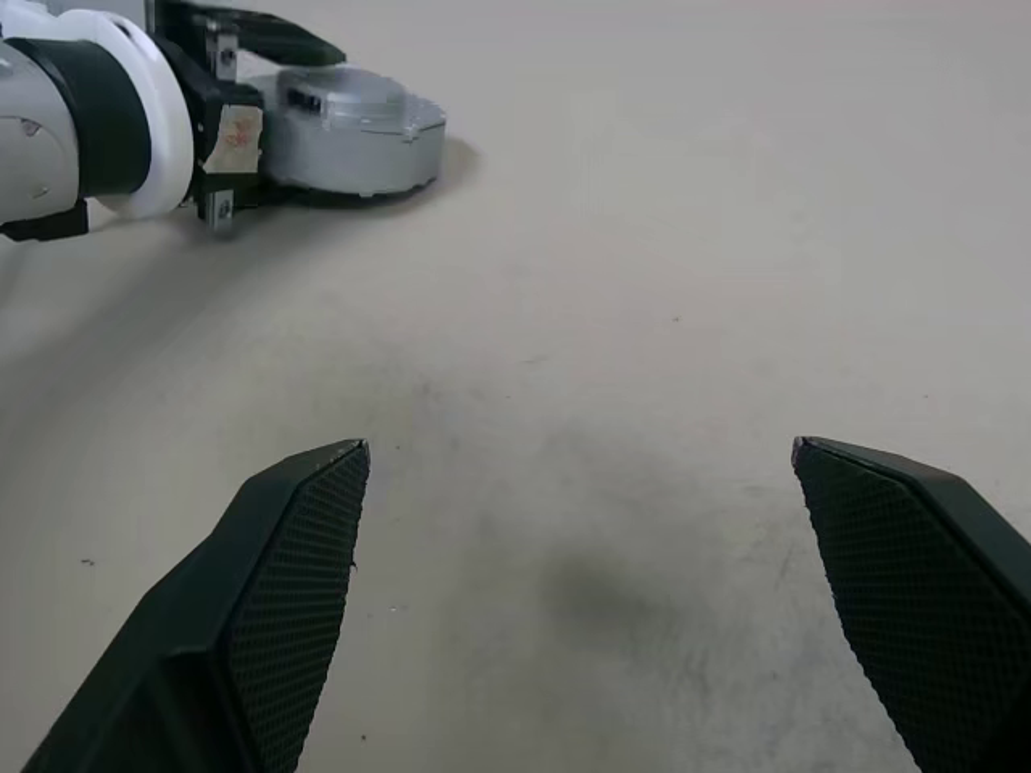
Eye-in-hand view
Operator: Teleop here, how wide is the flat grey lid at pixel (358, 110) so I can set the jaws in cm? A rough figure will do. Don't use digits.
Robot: seven centimetres
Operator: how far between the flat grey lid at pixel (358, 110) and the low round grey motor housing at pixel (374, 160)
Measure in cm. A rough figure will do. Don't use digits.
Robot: two centimetres
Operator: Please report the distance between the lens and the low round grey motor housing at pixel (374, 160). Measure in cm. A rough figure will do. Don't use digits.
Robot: twenty-six centimetres
